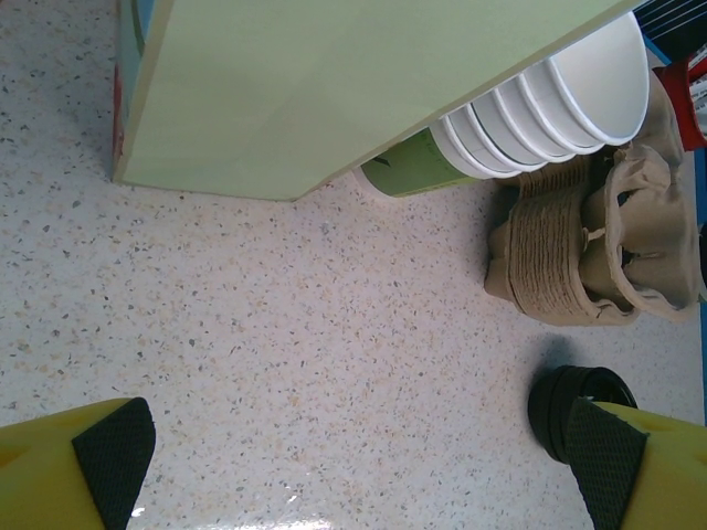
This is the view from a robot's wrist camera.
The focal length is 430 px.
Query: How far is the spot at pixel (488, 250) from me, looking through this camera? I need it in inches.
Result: 15.7 in
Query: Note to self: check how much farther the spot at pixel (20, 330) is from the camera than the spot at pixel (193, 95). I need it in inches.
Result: 2.5 in
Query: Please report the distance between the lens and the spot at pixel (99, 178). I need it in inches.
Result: 9.2 in
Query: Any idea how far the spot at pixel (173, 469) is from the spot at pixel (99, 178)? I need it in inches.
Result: 6.6 in
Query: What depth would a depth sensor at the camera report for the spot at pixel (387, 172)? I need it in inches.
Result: 11.5 in
